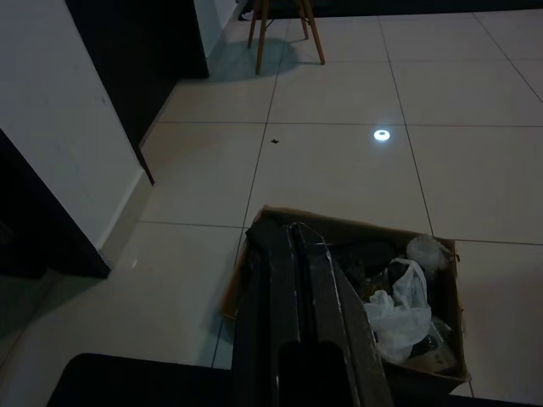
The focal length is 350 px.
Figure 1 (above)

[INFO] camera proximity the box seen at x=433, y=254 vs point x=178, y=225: The box seen at x=433, y=254
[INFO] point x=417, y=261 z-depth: 71.6 cm
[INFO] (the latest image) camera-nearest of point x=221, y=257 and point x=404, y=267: Point x=404, y=267
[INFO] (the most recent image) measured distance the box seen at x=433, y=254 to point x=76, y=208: 83.5 cm
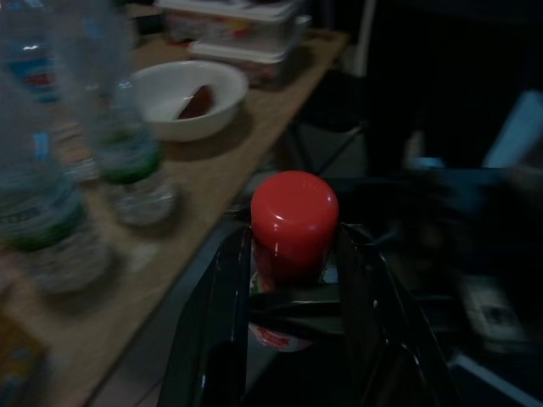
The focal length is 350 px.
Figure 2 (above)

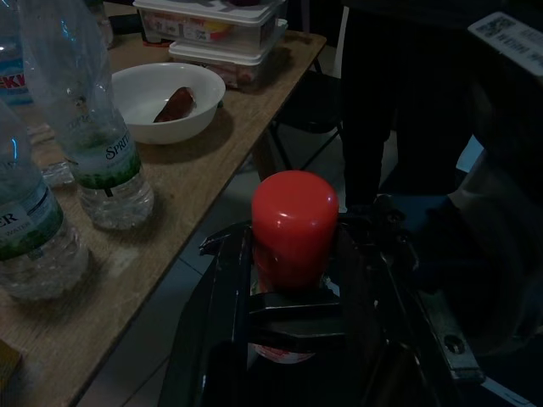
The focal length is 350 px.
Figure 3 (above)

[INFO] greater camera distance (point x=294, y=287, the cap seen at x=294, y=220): Point x=294, y=287
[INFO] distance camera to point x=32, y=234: 22.3 cm
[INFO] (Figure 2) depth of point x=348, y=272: 9.0 cm
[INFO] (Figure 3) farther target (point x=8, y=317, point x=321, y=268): Point x=8, y=317
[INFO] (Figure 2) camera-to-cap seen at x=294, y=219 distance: 9.5 cm
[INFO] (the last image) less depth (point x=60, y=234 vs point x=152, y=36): Point x=60, y=234
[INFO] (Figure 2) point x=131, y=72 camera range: 24.6 cm
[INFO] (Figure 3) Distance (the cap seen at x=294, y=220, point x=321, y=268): 2.6 cm
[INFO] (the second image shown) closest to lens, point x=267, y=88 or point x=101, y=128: Point x=101, y=128
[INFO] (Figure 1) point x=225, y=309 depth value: 68.4 cm
